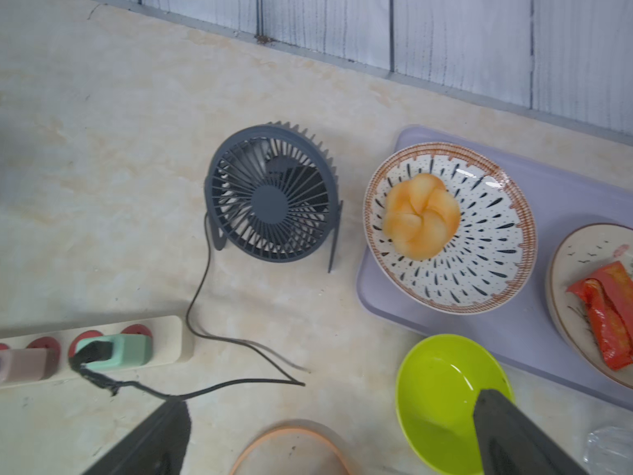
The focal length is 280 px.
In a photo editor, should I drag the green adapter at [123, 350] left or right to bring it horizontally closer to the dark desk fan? right
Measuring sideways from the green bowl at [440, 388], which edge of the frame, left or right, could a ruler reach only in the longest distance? left
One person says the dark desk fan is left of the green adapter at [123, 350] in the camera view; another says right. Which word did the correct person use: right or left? right
